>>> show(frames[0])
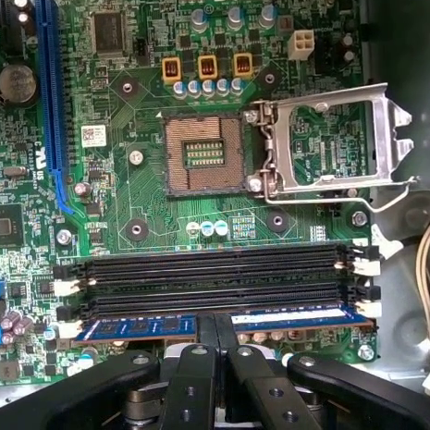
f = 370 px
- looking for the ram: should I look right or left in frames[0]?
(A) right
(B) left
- (B) left
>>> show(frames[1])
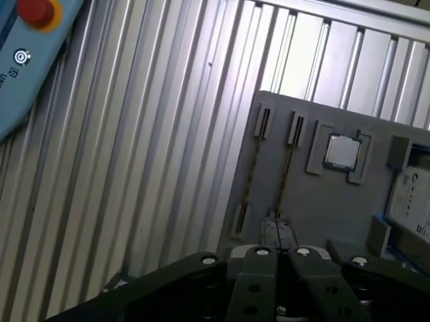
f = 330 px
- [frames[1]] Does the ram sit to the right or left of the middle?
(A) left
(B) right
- (B) right
